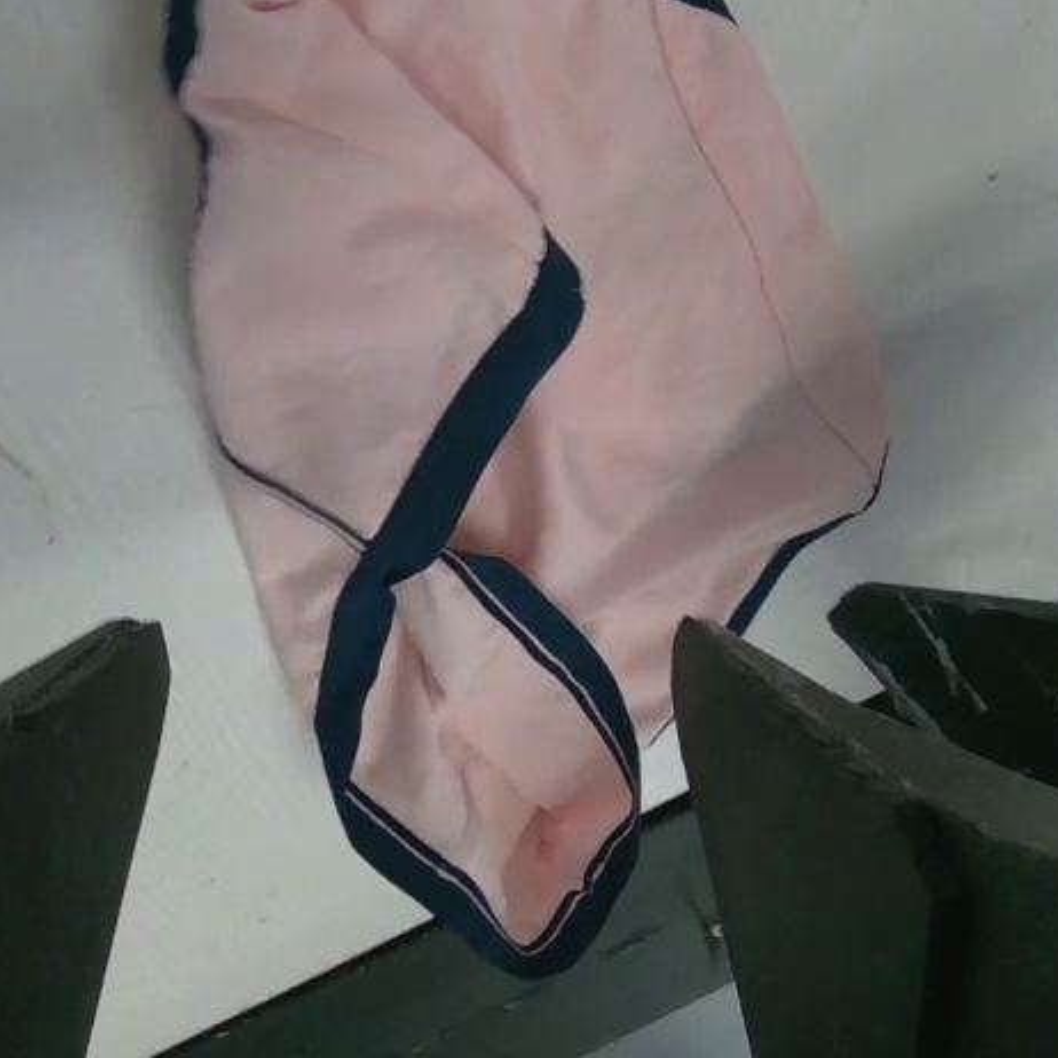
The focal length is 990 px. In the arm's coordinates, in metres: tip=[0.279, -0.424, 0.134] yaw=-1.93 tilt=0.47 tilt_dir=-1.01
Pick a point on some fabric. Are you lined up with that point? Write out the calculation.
Fabric: at (537, 353)
Going straight down, the gripper lands at: (300, 411)
Offset right in the picture: about 0.053 m
Offset up in the picture: about 0.012 m
Picture right, in the arm's axes = (cos(yaw), sin(yaw)) = (cos(-1.93), sin(-1.93)) = (-0.352, -0.936)
Picture up, in the arm's axes = (-sin(yaw), cos(yaw)) = (0.936, -0.352)
Move = offset right * picture right + offset up * picture up = 0.053 * (-0.352, -0.936) + 0.012 * (0.936, -0.352) = (-0.007, -0.054) m
New position = tip + move = (0.279, -0.424) + (-0.007, -0.054) = (0.272, -0.478) m
Length of the move = sqrt((-0.007)^2 + (-0.054)^2) = 0.054 m
Lined up (within 0.02 m)? 0.054 >= 0.02, so no
